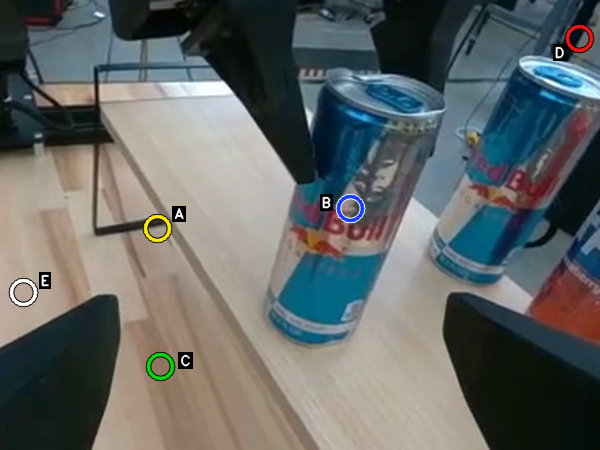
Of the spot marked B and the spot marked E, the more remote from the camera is the spot marked E.
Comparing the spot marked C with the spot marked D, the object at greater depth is the spot marked D.
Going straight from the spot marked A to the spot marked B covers 0.37 m.
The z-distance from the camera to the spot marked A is 0.56 m.
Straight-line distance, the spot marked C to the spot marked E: 0.14 m.
